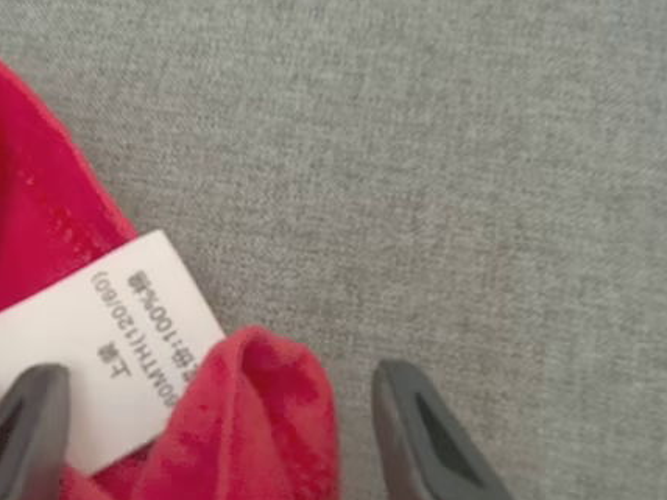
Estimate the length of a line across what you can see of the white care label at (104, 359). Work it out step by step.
Real span ≈ 2.5 cm
Opposite edges: (61, 280), (150, 443)
Apparent span = √((150 - 61)² + (443 - 280)²) = 186 px
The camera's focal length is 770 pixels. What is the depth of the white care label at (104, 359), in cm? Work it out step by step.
Depth = focal length × real span / apparent span = 770 × 2.5 / 186 = 10.3 cm
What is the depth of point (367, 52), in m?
0.136
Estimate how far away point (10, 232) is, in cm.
11.2
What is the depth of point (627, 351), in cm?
11.7
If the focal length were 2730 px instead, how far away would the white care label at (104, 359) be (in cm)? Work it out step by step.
Depth = focal length × real span / apparent span = 2730 × 2.5 / 186 = 36.7 cm
